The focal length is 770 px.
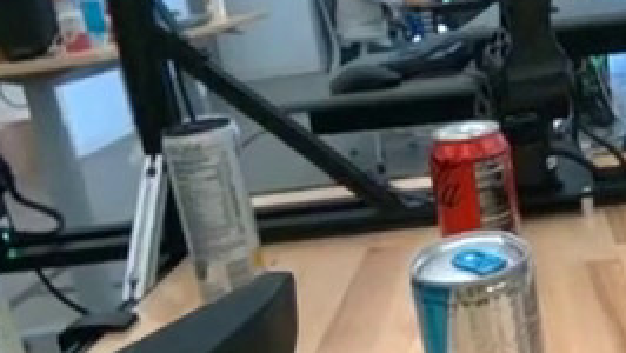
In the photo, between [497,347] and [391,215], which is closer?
[497,347]

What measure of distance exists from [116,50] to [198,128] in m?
0.21

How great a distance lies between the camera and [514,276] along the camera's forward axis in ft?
1.00

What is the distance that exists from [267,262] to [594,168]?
1.120 ft

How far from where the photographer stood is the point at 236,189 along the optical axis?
2.121ft

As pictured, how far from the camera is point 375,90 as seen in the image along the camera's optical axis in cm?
129.3

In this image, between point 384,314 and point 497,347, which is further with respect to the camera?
point 384,314

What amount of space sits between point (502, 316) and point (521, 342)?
0.054 feet

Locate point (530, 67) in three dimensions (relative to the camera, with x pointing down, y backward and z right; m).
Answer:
(-0.103, -0.694, 0.203)

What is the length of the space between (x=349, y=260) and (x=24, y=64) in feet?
6.11

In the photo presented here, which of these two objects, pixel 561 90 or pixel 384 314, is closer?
pixel 384 314

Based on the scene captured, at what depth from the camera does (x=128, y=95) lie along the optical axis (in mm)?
821

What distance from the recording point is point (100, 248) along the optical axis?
87.8 centimetres

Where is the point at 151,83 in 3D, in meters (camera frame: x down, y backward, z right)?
(-0.091, -0.797, -0.152)

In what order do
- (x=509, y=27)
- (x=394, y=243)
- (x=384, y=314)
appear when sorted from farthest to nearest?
(x=394, y=243) → (x=509, y=27) → (x=384, y=314)

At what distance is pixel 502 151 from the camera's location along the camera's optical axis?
1.918 ft

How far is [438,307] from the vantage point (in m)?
0.31

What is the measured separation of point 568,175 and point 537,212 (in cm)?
5.8

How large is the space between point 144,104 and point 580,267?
17.86 inches

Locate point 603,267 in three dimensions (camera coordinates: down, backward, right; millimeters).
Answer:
(74, -591, 235)

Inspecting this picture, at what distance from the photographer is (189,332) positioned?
8.8 cm

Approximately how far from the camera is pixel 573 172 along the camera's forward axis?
0.76 metres

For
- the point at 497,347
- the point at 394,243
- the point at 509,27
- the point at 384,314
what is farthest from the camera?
the point at 394,243
